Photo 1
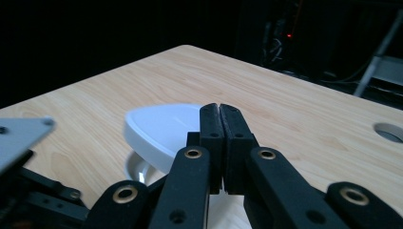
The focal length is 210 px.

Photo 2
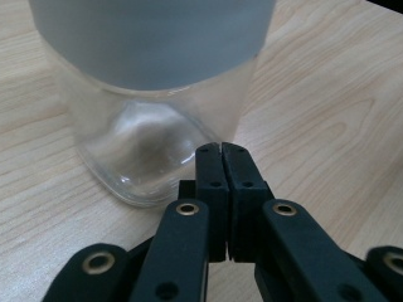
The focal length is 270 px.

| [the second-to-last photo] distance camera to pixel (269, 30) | 194.2 centimetres |
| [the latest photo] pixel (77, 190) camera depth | 17.6 centimetres |
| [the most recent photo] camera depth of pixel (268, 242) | 6.8 centimetres |
